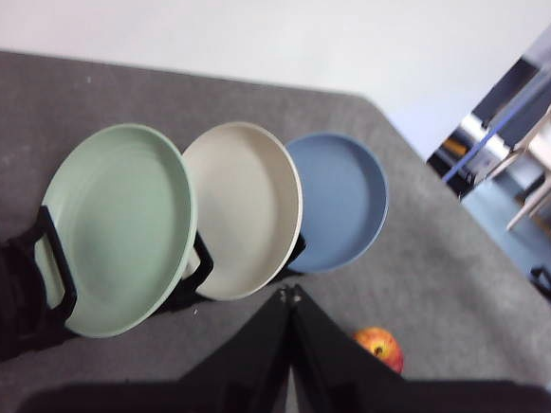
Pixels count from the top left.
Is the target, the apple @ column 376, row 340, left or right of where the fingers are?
right

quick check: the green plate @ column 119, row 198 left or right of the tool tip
left

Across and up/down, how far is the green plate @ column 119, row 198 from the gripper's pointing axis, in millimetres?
171 left / 67 down

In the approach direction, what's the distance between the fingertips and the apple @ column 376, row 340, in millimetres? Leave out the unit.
322

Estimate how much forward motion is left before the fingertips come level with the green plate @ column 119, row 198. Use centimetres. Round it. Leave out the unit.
30

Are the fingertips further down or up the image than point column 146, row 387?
up

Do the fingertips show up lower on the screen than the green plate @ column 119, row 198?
yes

